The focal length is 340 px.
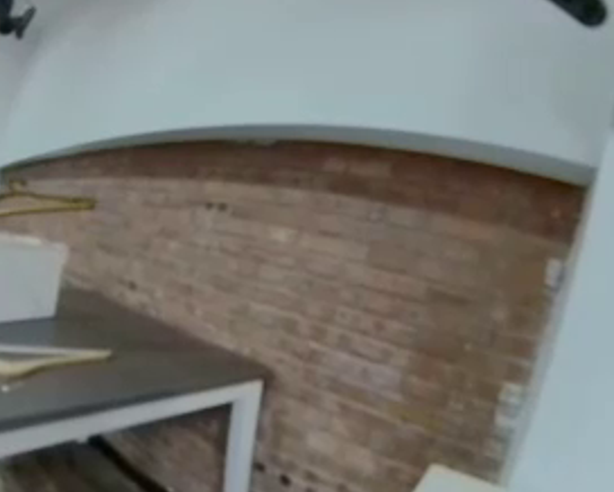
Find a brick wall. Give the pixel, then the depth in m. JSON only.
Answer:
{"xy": [375, 292], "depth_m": 0.851}

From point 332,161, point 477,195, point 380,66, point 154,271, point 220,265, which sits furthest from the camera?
point 154,271

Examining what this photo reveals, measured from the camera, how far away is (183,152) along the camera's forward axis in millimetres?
1454

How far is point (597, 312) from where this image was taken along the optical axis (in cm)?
41.6

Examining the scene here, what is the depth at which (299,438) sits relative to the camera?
0.884m

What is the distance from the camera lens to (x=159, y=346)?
101.8 centimetres

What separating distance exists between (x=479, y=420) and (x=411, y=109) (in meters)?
0.741

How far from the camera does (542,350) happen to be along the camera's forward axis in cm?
56.2

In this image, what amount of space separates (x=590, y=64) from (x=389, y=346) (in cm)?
81.6

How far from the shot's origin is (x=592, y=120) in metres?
0.540

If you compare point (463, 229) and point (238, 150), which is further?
point (238, 150)

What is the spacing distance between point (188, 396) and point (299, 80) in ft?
2.752

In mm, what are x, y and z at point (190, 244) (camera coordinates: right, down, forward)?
(-411, -12, 1295)

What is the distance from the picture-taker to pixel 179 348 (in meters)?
1.040

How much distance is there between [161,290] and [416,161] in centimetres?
101.8

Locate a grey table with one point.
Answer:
[82, 378]

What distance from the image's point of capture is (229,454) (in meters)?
0.942

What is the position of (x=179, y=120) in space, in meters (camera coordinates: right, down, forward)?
(-0.446, -0.432, 1.257)

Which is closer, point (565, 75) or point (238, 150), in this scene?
point (565, 75)
